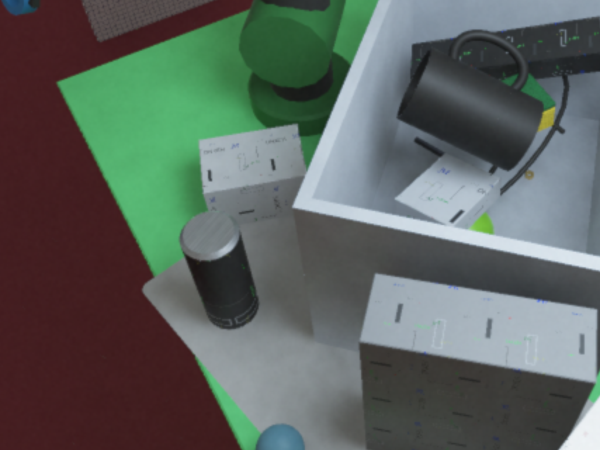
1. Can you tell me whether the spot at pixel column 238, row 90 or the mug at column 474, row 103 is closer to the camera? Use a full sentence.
Comparing how far the spot at pixel column 238, row 90 and the mug at column 474, row 103 are from the camera, the nearer is the mug at column 474, row 103.
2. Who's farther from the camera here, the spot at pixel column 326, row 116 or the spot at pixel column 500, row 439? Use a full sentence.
In this photo, of the spot at pixel column 326, row 116 and the spot at pixel column 500, row 439, the more distant one is the spot at pixel column 326, row 116.
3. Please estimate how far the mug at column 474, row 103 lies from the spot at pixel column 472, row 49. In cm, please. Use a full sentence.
The distance separating the mug at column 474, row 103 and the spot at pixel column 472, row 49 is roughly 15.5 cm.
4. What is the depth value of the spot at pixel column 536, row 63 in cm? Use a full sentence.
The range from the camera to the spot at pixel column 536, row 63 is 73.7 cm.
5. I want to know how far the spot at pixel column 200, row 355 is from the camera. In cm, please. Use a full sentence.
From where the picture was taken, the spot at pixel column 200, row 355 is about 75.1 cm away.
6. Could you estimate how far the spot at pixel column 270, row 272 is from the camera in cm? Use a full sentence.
In camera coordinates, the spot at pixel column 270, row 272 has a depth of 79.8 cm.
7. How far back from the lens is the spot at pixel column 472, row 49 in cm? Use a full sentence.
The estimated depth of the spot at pixel column 472, row 49 from the camera is 76.9 cm.
